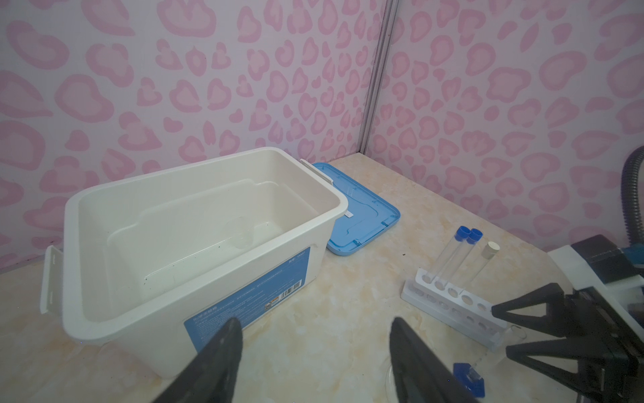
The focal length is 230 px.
In the camera image, which side of the test tube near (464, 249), left or right, is the one nearer the gripper?
a. right
b. left
Answer: b
Turned upside down by a half turn, would the image show the test tube in its right half?
a. no
b. yes
Answer: a
